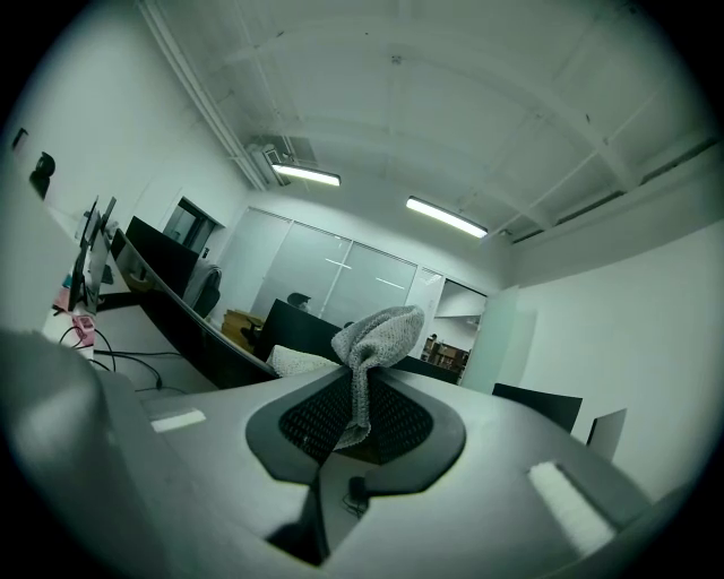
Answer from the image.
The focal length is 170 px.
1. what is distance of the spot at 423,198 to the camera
Estimated at 286.2 centimetres.
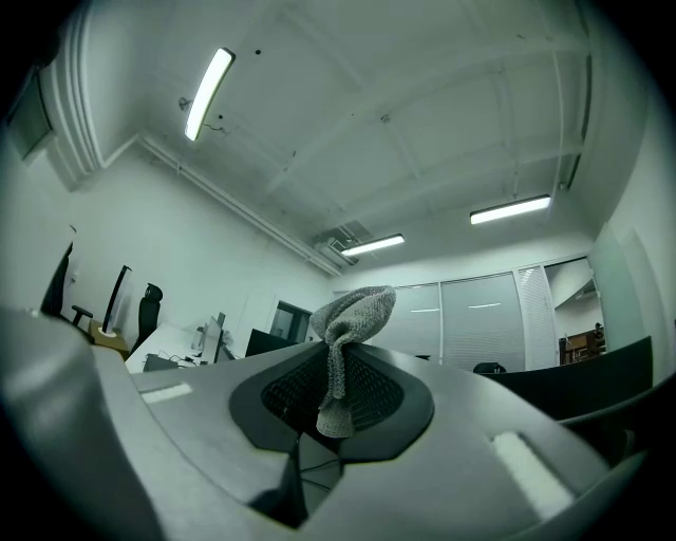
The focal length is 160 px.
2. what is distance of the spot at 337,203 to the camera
Estimated at 289.1 centimetres.
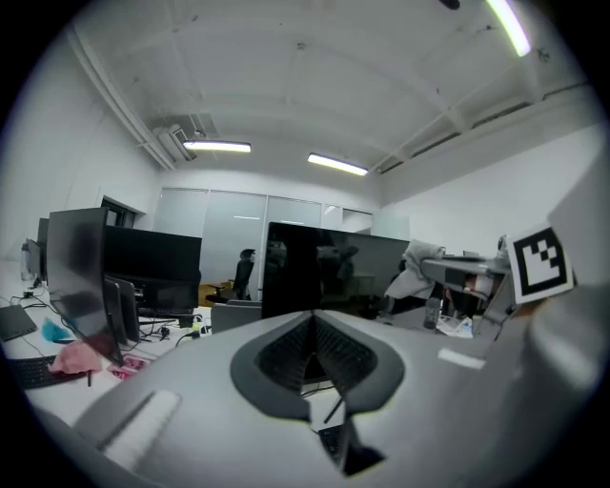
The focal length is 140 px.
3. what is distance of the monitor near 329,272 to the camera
Estimated at 28.6 centimetres.
